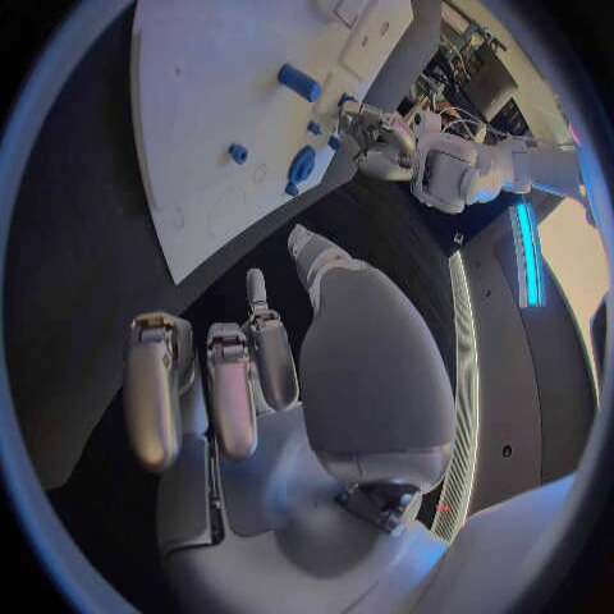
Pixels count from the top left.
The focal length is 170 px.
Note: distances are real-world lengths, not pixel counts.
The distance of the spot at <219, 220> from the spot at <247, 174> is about 6cm.
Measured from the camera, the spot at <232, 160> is 14cm away.
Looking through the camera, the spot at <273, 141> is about 17cm away.
